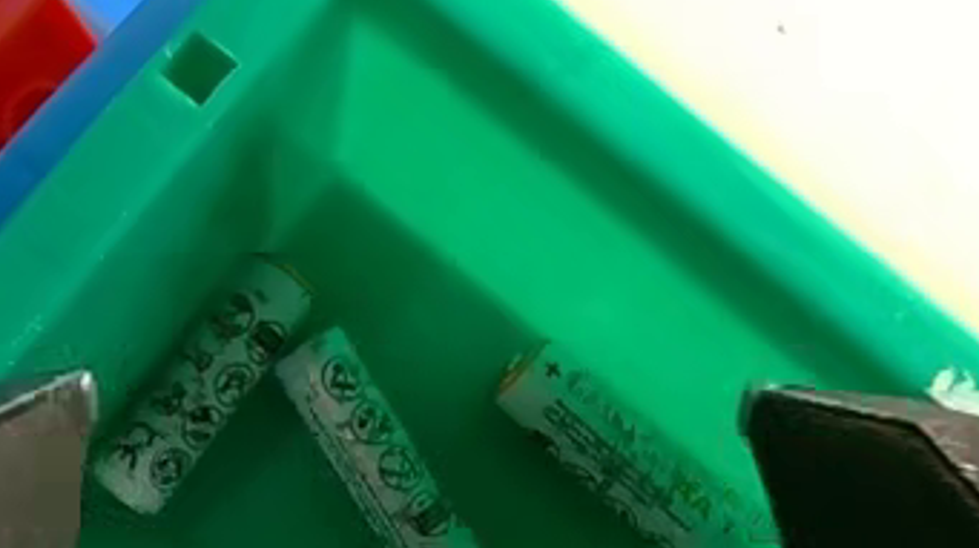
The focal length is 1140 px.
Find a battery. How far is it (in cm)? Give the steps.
Pixel: (328, 383)
Opposite edges: (347, 486), (413, 445)
Size in pixels = √((413 - 347)² + (486 - 445)²) = 78 px
Actual size ≈ 1.2 cm
Distance from the camera = focal length · actual size / size in pixels = 1140 · 1.2 / 78 = 17.5 cm
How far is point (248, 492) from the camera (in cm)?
18.6
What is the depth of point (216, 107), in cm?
12.7
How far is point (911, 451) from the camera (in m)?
0.08
